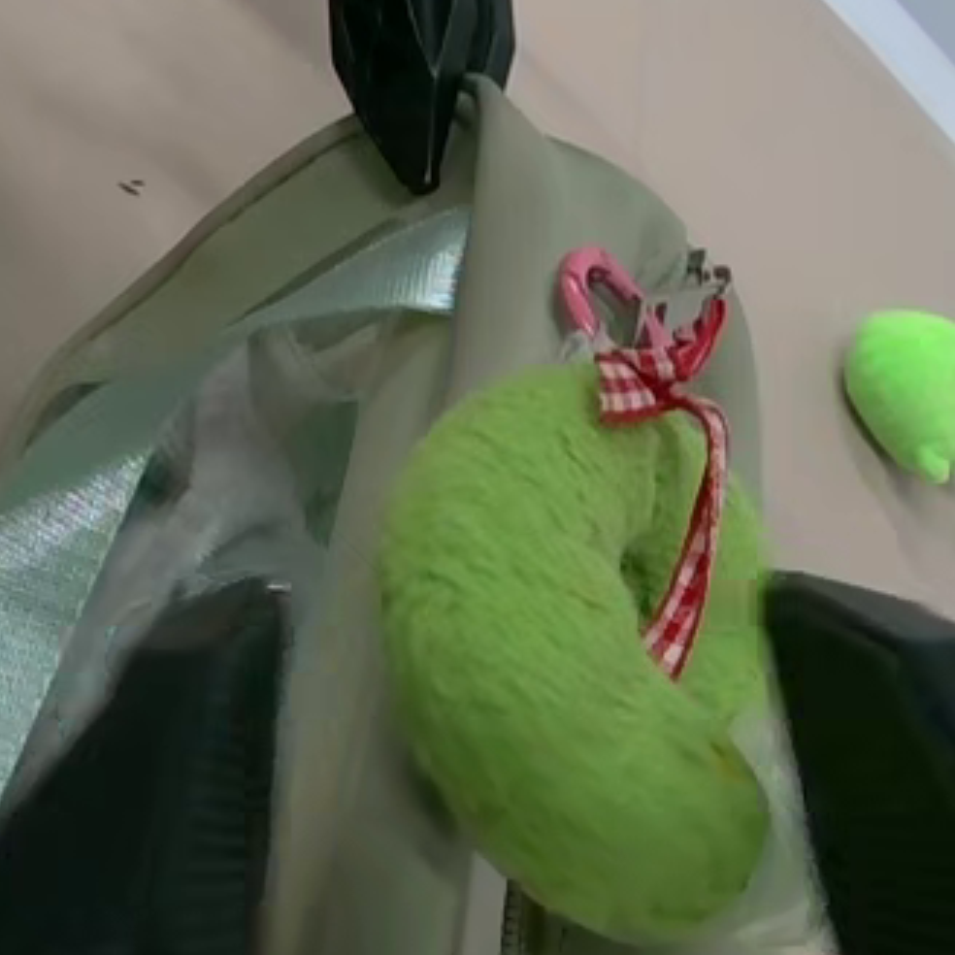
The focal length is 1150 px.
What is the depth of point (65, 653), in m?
0.184
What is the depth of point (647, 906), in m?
0.096
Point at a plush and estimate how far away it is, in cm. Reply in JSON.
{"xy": [554, 665], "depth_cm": 10.0}
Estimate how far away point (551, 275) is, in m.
0.153
